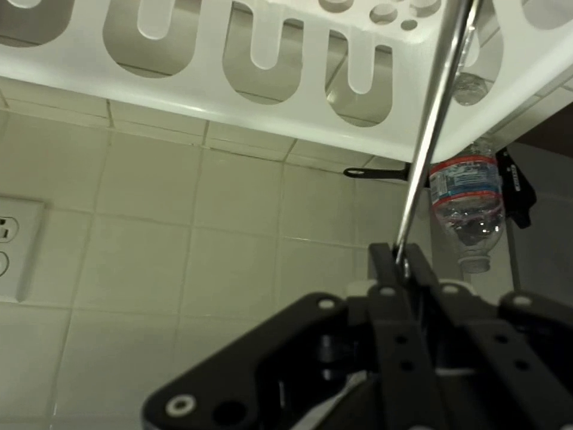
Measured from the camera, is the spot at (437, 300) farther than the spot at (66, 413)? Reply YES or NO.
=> NO
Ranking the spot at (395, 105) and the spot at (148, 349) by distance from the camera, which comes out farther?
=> spot at (148, 349)
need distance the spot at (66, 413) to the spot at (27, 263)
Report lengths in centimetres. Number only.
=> 16.8
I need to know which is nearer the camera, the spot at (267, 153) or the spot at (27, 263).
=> spot at (27, 263)
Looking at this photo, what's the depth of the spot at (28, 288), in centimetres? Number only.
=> 50.5
